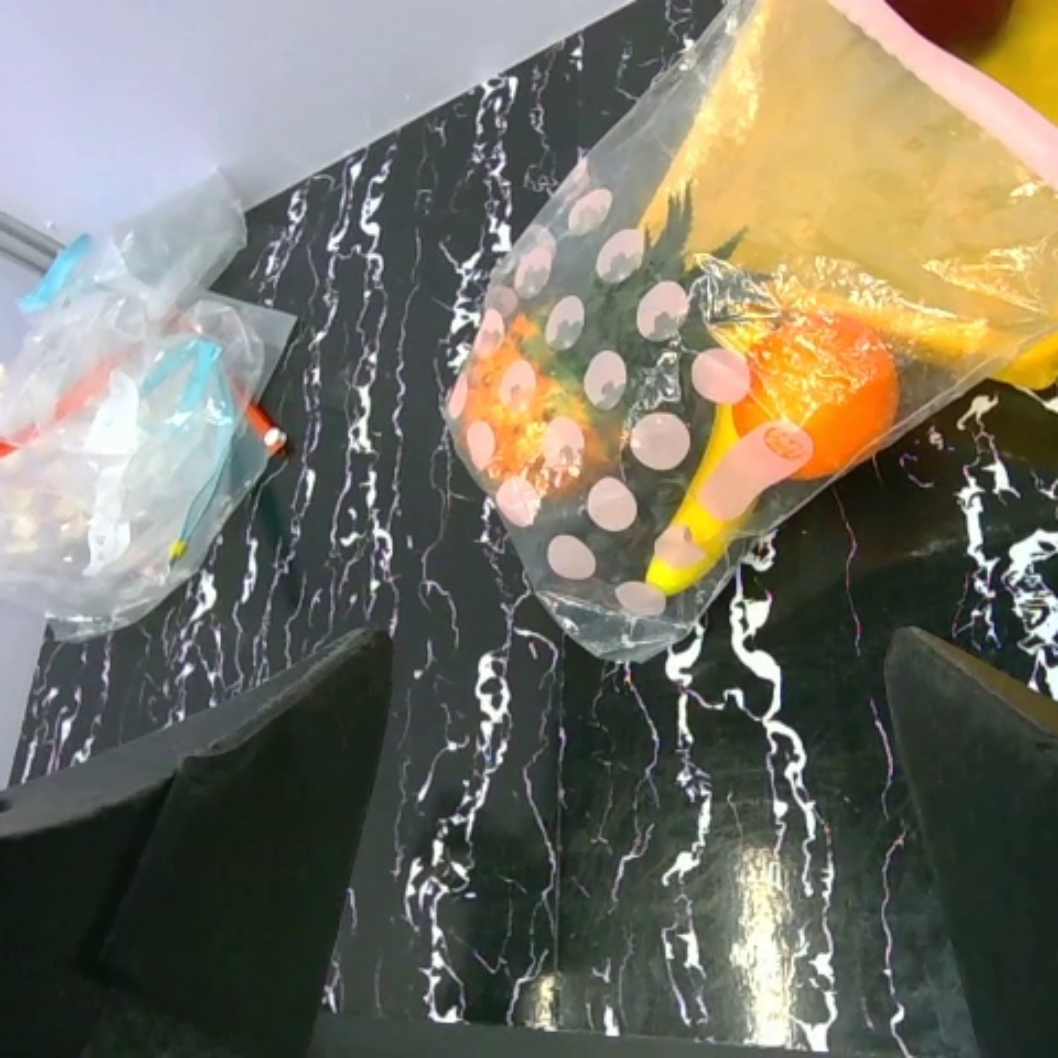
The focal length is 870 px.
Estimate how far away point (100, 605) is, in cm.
70.2
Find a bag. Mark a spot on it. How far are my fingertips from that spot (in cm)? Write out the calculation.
Where the fingertips would meet: at (637, 651), depth ≈ 14.9 cm
Bag: at (827, 225), depth ≈ 36.3 cm
Ahead = object depth - fingertip depth = 36.3 - 14.9 = 21.4 cm
Right of the fingertips ≈ 7.8 cm
Down from the fingertips ≈ -15.1 cm
Distance = sqrt(ahead^2 + right^2 + down^2) = sqrt(21.4^2 + 7.8^2 + (-15.1)^2) = 27.3 cm
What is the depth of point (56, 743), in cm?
73.4
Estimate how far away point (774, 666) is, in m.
0.436
